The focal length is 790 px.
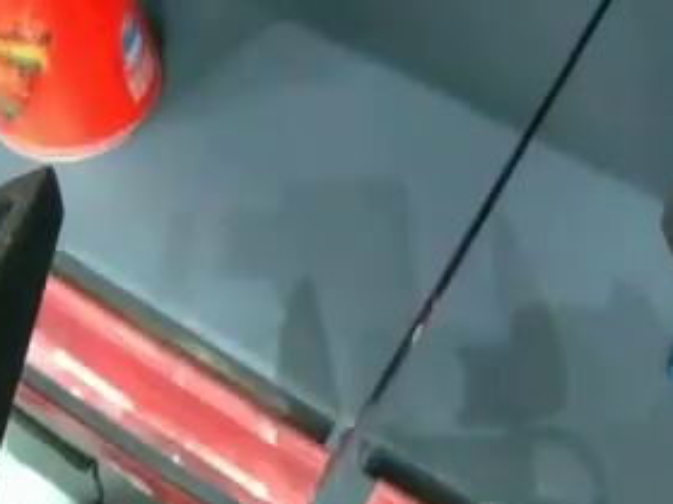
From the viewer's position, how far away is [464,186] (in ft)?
0.943

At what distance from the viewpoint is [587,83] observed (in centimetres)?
30.7

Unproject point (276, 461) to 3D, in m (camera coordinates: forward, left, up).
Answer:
(0.269, 0.020, -0.070)

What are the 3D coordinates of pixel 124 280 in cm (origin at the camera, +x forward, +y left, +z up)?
(27.1, 7.2, -1.0)

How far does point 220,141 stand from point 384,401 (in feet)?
0.368

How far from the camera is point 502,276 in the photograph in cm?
27.4

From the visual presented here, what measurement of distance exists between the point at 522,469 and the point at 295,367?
0.077 metres

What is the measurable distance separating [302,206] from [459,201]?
5.6 cm

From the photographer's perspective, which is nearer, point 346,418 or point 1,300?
point 1,300

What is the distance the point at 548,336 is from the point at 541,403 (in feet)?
0.075

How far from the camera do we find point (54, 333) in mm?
289

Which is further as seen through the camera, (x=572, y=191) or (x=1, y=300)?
(x=572, y=191)

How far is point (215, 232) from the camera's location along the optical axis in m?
0.278

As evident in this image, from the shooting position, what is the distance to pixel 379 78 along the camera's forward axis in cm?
30.5

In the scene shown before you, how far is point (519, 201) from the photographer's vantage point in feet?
0.937

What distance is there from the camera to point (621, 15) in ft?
1.052

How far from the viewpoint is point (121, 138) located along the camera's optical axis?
0.286m

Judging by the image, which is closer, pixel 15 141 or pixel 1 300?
pixel 1 300

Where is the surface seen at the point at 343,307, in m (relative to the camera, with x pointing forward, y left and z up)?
(0.268, -0.003, -0.018)

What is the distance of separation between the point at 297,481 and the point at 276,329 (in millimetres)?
52

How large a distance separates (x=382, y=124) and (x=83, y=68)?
0.362ft
